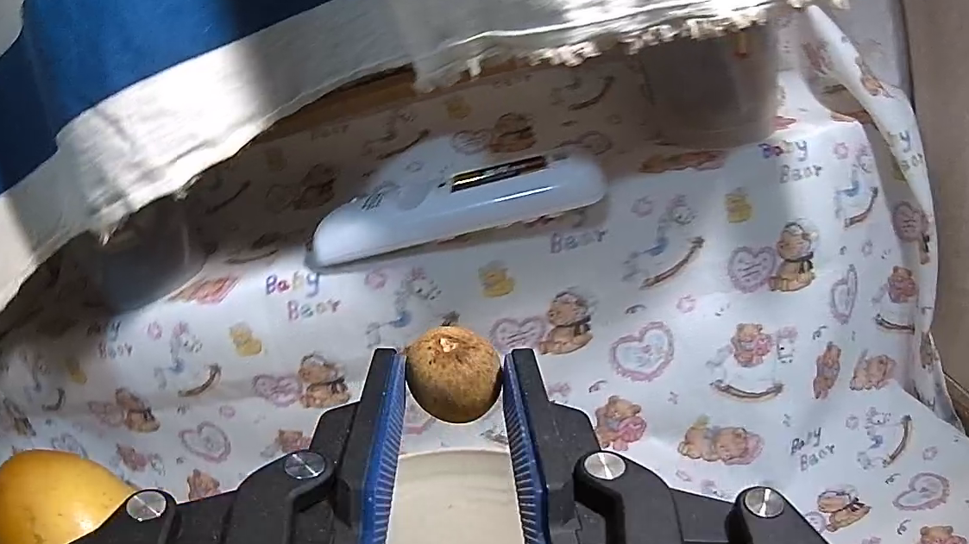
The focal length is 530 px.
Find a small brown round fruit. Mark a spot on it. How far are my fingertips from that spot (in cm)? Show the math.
Where the fingertips would meet: at (457, 373), depth ≈ 12.9 cm
Small brown round fruit: at (454, 375), depth ≈ 11.6 cm
Ahead = object depth - fingertip depth = 11.6 - 12.9 = -1.3 cm
Right of the fingertips ≈ -0.1 cm
Down from the fingertips ≈ -0.3 cm
Straight-line distance = √(ahead² + right² + down²) = √((-1.3)² + (-0.1)² + (-0.3)²) = 1.3 cm
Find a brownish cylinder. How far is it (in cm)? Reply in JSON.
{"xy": [708, 95], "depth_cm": 25.1}
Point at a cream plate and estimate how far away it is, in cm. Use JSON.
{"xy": [454, 474], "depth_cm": 26.5}
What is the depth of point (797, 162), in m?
0.238
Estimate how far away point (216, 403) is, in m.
0.271
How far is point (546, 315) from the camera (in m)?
0.260
